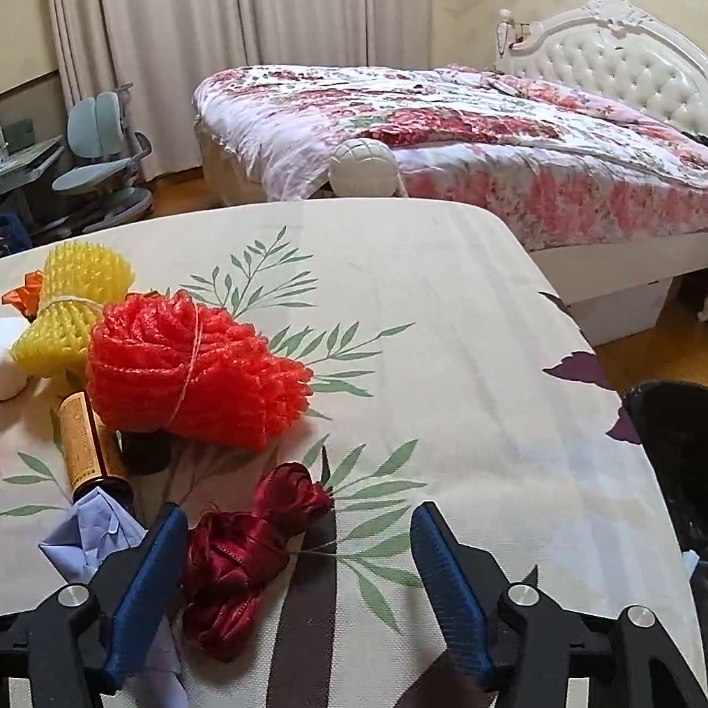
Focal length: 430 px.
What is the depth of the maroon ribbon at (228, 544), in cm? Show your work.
Actual span ≈ 2.8 cm
Opposite edges: (196, 525), (278, 575)
Span in the image = sqrt((278 - 196)^2 + (575 - 525)^2) = 96 px
Distance from the camera = focal length * actual span / span in the image = 430 * 2.8 / 96 = 12.5 cm
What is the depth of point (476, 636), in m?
0.07
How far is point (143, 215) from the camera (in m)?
2.12
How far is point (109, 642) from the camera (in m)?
0.07
